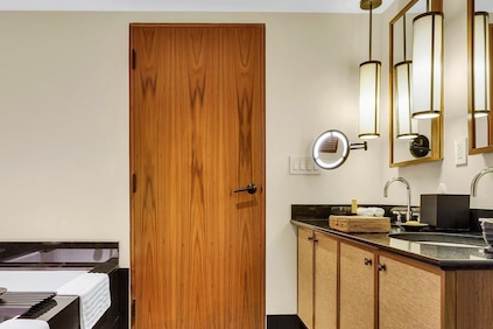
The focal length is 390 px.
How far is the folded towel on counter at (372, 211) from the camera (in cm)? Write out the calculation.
Endpoints: (356, 211), (384, 211)
Physical span: about 16.7 cm
Span in the image = 384 - 356 = 28 px
Depth = focal length * physical span / span in the image = 390 * 16.7 / 28 = 232.6 cm
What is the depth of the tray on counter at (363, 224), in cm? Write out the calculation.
Endpoints: (328, 223), (391, 225)
Physical span: about 28.2 cm
Span in the image = sqrt((391 - 328)^2 + (225 - 223)^2) = 63 px
Depth = focal length * physical span / span in the image = 390 * 28.2 / 63 = 174.6 cm
